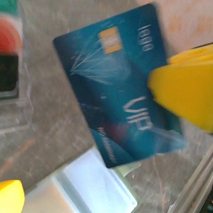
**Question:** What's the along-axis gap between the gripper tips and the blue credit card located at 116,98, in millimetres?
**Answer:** Looks like 32 mm.

